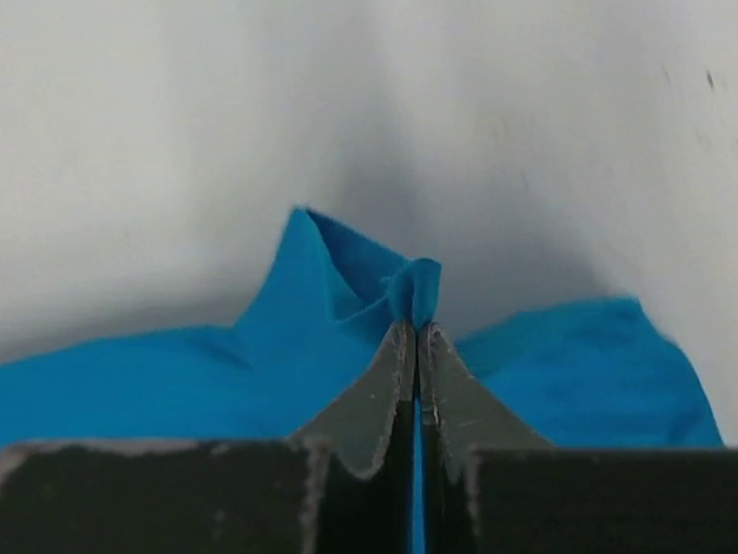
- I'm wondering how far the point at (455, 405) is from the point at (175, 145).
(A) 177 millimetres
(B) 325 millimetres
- (B)
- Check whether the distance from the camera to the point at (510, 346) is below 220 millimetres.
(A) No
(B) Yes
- (A)
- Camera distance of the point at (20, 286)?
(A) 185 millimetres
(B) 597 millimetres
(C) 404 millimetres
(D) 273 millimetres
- (C)
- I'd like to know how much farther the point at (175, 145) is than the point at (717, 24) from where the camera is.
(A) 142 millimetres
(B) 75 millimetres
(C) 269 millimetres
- (B)
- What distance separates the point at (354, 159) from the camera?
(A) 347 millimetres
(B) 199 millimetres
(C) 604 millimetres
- (A)
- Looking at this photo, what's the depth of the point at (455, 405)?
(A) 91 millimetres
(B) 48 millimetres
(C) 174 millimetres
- (A)
